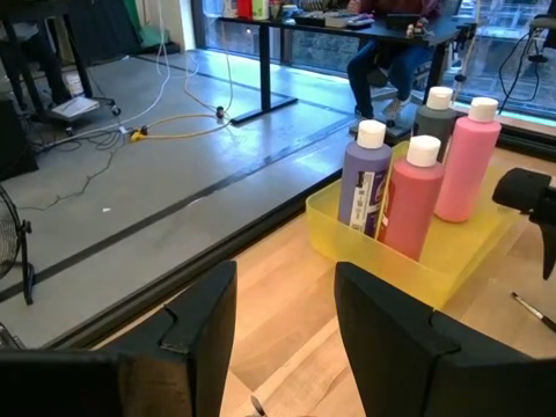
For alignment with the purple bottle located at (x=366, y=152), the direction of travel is right.
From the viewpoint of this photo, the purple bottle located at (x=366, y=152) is 395 mm away.
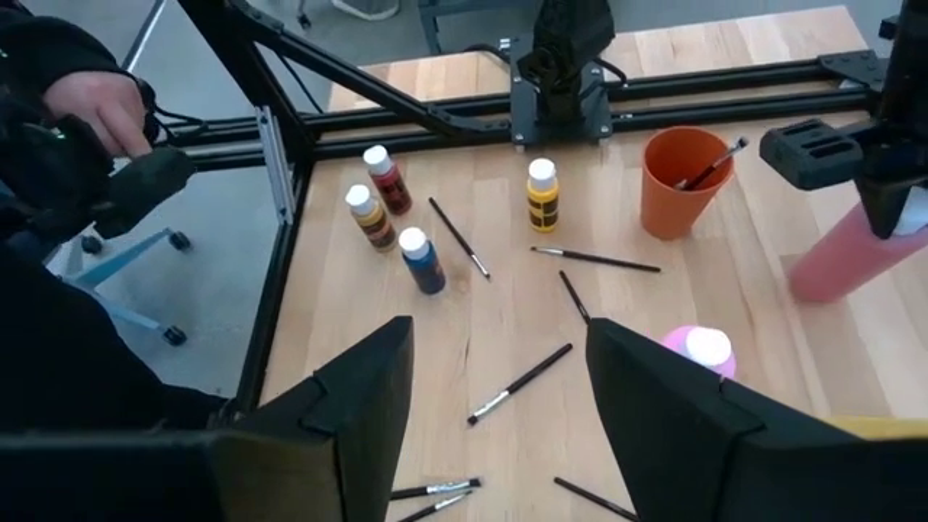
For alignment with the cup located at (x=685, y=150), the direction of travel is right.
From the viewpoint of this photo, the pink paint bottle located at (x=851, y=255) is 368 mm away.
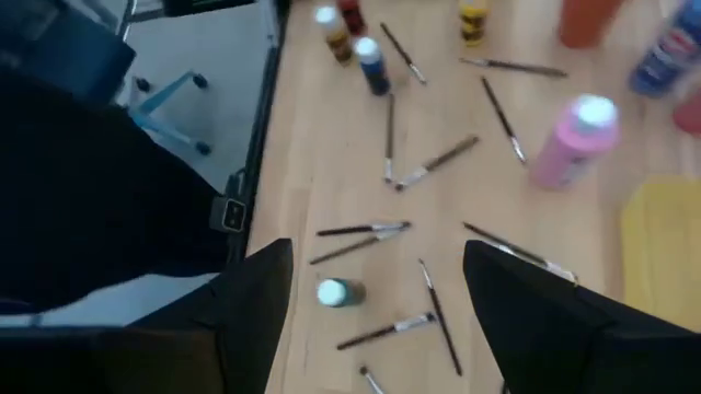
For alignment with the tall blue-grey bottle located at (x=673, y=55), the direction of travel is right.
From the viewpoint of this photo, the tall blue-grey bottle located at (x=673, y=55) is 362 mm away.
